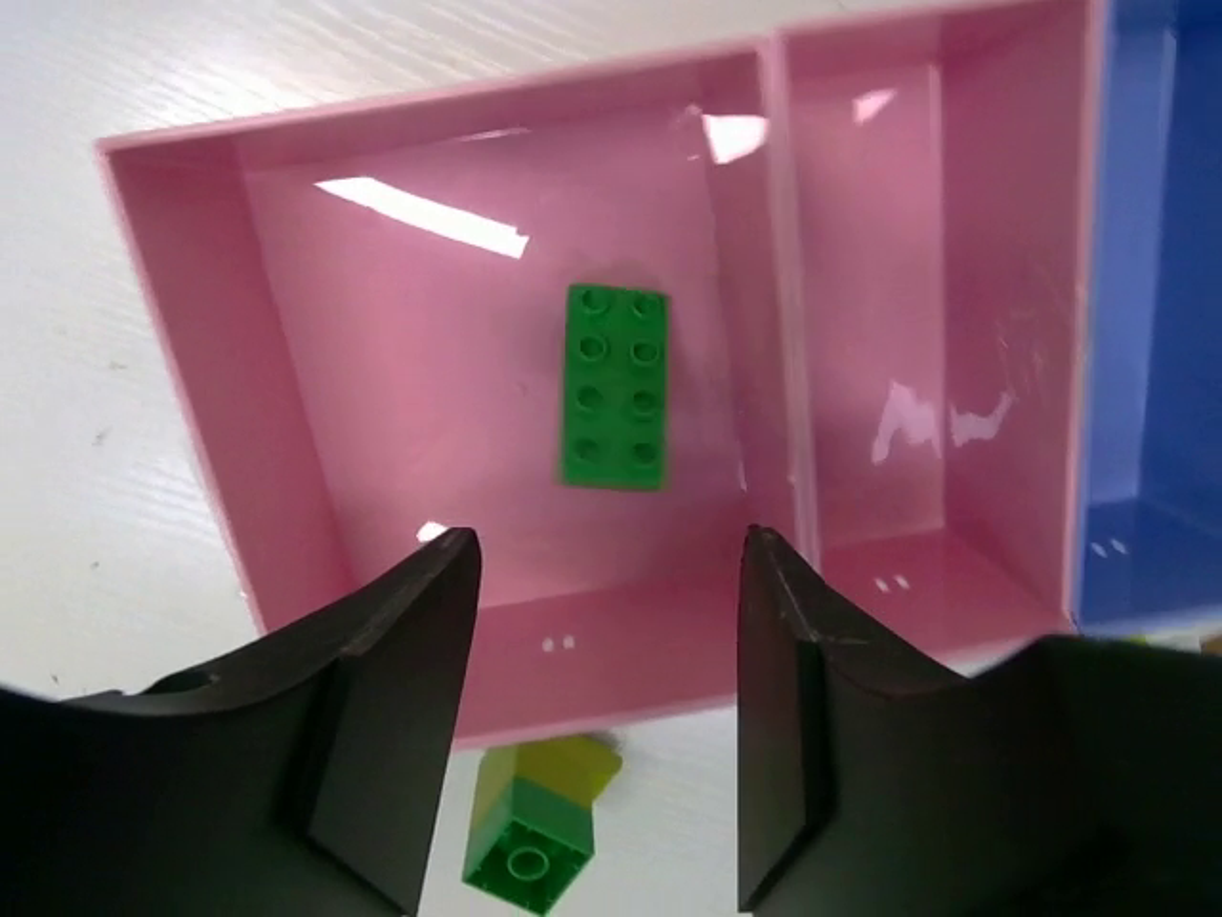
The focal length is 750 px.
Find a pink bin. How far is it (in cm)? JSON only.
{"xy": [850, 199], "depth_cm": 23.7}
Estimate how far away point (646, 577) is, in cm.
27.4
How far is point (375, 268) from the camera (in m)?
0.236
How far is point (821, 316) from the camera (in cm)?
24.9
